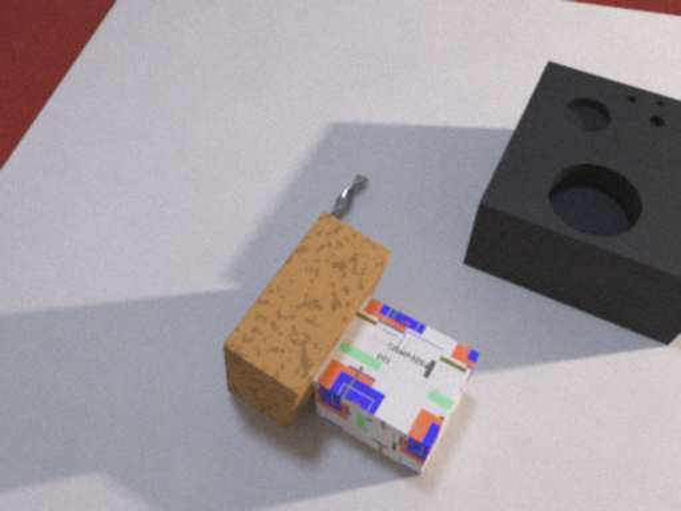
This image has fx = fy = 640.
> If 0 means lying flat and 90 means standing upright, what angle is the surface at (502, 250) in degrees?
Roughly 90°
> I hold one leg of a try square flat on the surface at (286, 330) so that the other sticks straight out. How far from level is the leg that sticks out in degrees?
Roughly 80°
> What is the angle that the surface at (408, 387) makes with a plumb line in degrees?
Roughly 90°
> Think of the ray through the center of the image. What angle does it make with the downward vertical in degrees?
Roughly 32°
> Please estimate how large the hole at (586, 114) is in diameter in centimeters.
Roughly 3.0 cm
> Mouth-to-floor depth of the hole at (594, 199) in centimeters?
Roughly 2.2 cm
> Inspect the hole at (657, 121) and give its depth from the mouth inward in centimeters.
Roughly 0.6 cm
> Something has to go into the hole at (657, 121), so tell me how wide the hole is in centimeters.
Roughly 1.0 cm
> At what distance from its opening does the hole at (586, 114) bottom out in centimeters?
Roughly 0.8 cm
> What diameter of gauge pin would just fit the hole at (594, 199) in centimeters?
Roughly 5.3 cm
